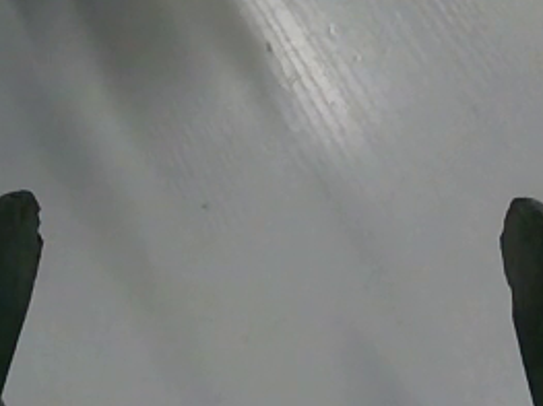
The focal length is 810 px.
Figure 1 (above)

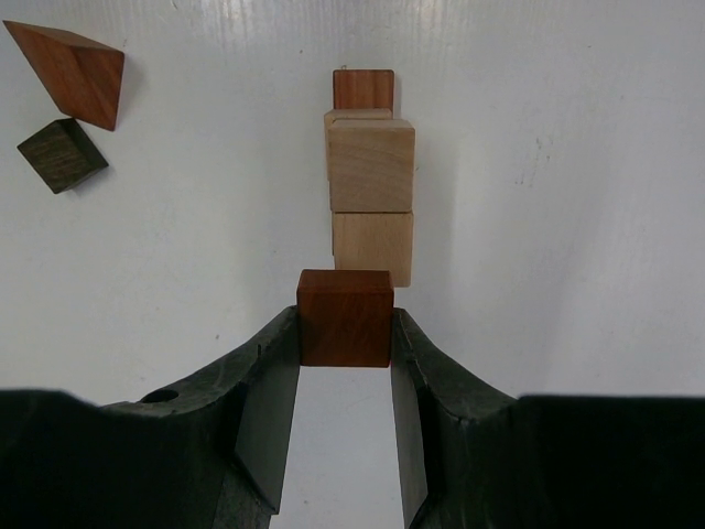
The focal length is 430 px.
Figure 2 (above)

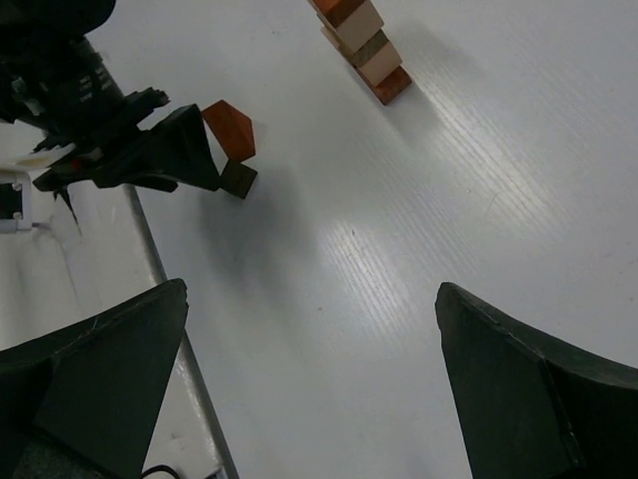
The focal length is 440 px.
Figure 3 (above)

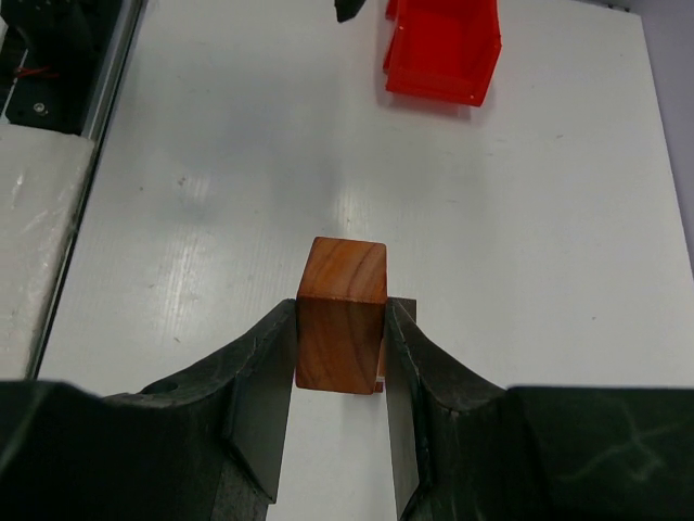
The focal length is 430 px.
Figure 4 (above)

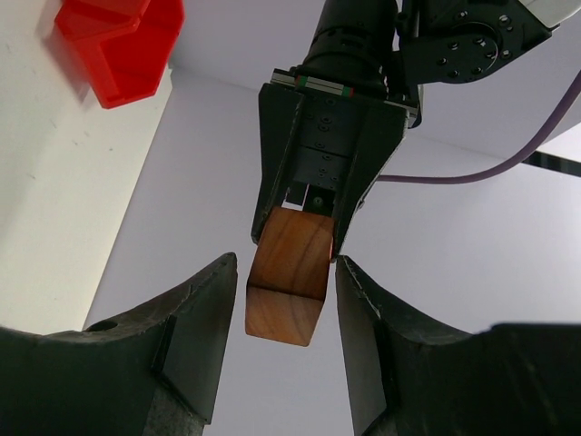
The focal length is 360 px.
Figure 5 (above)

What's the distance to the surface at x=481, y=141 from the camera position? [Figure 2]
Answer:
Approximately 232 mm.
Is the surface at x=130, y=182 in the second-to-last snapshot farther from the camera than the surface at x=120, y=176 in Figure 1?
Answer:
Yes.
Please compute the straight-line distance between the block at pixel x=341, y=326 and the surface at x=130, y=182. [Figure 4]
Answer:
Approximately 384 mm.
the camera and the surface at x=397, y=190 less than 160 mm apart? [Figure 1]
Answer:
No.
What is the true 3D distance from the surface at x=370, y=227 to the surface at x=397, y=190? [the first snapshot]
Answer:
Approximately 17 mm.
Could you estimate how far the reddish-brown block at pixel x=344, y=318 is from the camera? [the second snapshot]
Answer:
Approximately 135 mm.
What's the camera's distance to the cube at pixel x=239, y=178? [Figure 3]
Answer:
Approximately 415 mm.
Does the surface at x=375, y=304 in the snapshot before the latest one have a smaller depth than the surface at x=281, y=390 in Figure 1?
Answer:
Yes.
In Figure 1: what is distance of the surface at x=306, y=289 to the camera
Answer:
Approximately 311 mm.
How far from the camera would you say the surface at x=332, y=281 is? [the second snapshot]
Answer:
Approximately 136 mm.
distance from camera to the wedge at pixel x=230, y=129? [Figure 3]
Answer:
Approximately 419 mm.
